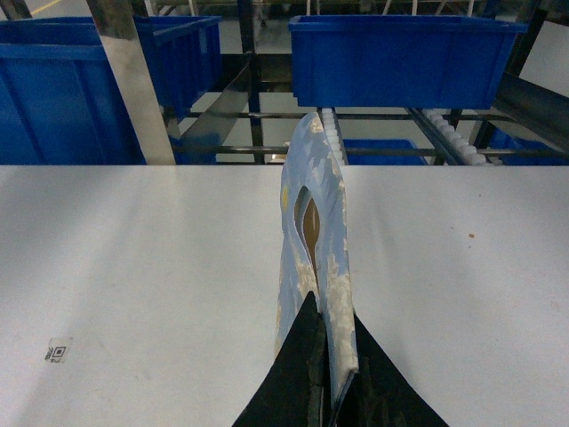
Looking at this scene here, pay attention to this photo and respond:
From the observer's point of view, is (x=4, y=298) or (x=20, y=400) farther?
(x=4, y=298)

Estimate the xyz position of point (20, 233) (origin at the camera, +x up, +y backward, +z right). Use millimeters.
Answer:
(-13, -363, -282)

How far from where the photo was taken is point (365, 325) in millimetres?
273

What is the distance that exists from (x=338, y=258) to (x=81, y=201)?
0.398m

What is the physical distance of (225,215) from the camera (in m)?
0.372

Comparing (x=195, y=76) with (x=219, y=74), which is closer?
(x=195, y=76)

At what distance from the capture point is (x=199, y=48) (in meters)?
0.831

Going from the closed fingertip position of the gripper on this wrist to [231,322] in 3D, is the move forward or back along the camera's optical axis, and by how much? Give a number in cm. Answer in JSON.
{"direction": "forward", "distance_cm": 18.2}

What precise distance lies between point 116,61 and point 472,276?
39.2cm

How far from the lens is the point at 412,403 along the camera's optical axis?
0.217 feet

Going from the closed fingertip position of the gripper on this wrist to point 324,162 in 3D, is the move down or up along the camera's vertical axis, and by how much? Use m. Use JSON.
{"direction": "up", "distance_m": 0.042}

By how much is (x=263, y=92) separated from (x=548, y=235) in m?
0.917

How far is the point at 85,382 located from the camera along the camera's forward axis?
252 mm

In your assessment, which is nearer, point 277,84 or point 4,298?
point 4,298

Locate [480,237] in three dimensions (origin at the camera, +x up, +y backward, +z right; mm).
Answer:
(-16, -338, 179)

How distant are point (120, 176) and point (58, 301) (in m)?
0.169

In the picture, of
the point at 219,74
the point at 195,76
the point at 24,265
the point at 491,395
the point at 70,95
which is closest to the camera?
the point at 491,395

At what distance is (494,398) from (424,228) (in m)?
0.160

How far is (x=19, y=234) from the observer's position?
1.187 feet

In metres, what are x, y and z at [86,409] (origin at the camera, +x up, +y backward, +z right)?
(-0.128, -0.239, -0.140)

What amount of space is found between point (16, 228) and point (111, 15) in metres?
0.236

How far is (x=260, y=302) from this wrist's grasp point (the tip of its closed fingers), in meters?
0.202

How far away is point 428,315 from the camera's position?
0.279m

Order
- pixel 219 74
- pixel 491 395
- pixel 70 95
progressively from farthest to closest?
pixel 219 74, pixel 70 95, pixel 491 395

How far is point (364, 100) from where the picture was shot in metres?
0.793

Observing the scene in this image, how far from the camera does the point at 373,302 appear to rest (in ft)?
0.953

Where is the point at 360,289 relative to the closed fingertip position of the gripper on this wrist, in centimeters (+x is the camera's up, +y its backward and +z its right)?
(-3.6, -20.2, 4.9)
